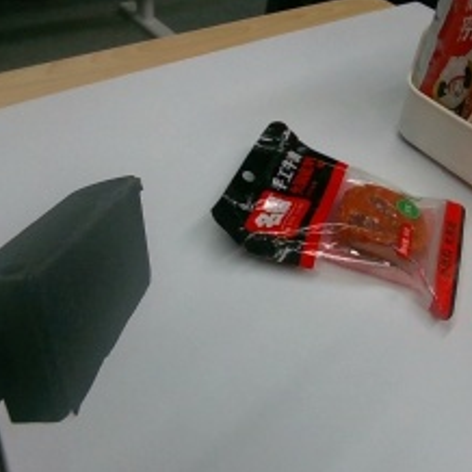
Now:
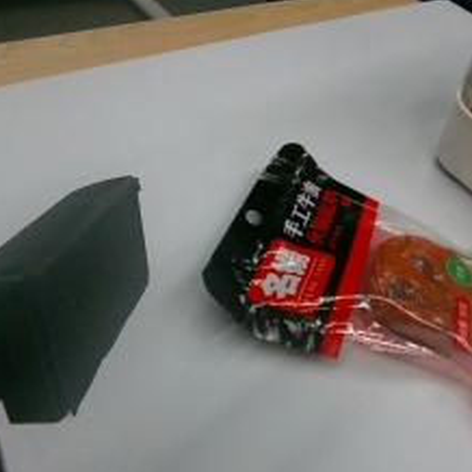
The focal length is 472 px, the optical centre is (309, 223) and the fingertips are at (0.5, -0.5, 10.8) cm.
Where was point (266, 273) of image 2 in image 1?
[259, 213]
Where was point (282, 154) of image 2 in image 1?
[269, 130]
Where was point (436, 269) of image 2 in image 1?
[388, 206]
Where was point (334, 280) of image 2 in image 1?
[309, 216]
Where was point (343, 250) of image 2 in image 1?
[317, 196]
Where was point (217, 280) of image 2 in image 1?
[223, 216]
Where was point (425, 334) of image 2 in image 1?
[377, 248]
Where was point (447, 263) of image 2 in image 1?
[397, 202]
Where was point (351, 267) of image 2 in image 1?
[323, 207]
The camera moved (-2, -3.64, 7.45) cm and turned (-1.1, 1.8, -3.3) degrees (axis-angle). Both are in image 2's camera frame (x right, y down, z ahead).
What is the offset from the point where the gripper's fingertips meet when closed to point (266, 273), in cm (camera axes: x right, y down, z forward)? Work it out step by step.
Same point in image 1: (259, 213)
Lens distortion: small
Corrected for the turn = (259, 213) rotated by (1.1, -1.8, 3.3) degrees = (245, 201)
Shift in y = 201 - 273 = -72 px
Pixels from centre = 201 - 223 = -22 px
Depth = (focal length × move down - pixels from centre × move ahead) / shift = (472 × (-3.64) - (-22) × 7.45) / (-72) = (-1718.08 - (-163.9)) / (-72) = -1554.18 / (-72) = 21.6 cm
Right of the camera = (x - centre x) × depth / focal length = (266 - 309) × 21.6 / 472 = -2.0 cm
Down from the camera = (y - centre y) × depth / focal length = (273 - 223) × 21.6 / 472 = 2.3 cm
From the fingertips = (right, down, depth) - fingertips = (-2.0, 2.3, 21.6) - (0.5, -0.5, 10.8) = (-2.5, 2.8, 10.8) cm
Is that point where the fingertips would close? no
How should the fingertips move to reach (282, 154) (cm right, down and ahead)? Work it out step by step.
Same point in image 1: (269, 130)
Lens distortion: small
Corrected for the turn = (269, 130) rotated by (1.1, -1.8, 3.3) degrees = (260, 118)
Shift in y = 118 - 154 = -36 px
Pixels from centre = 118 - 223 = -105 px
Depth = (focal length × move down - pixels from centre × move ahead) / shift = (472 × (-3.64) - (-105) × 7.45) / (-36) = (-1718.08 - (-782.25)) / (-36) = -935.83 / (-36) = 26.0 cm
Right of the camera = (x - centre x) × depth / focal length = (282 - 309) × 26.0 / 472 = -1.5 cm
Down from the camera = (y - centre y) × depth / focal length = (154 - 223) × 26.0 / 472 = -3.8 cm
From the fingertips = (right, down, depth) - fingertips = (-1.5, -3.8, 26.0) - (0.5, -0.5, 10.8) = (-2.0, -3.3, 15.2) cm
Is that point where the fingertips would close? no
